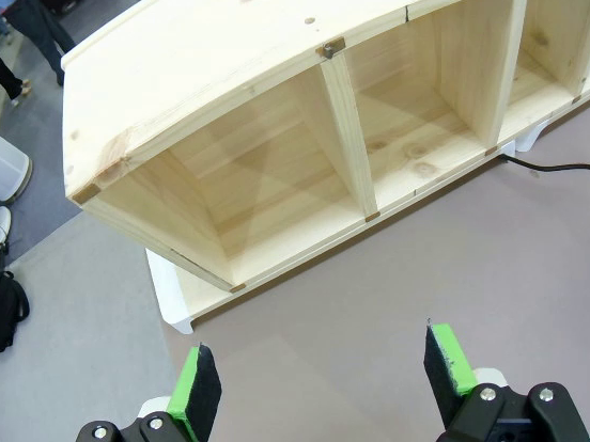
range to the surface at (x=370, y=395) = 0.442 m
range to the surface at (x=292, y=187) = 0.507 m
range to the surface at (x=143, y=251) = 1.656 m
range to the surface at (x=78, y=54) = 0.307 m
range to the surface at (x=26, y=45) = 3.225 m
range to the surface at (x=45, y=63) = 2.778 m
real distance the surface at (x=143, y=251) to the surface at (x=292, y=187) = 1.346 m
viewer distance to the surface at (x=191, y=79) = 0.239 m
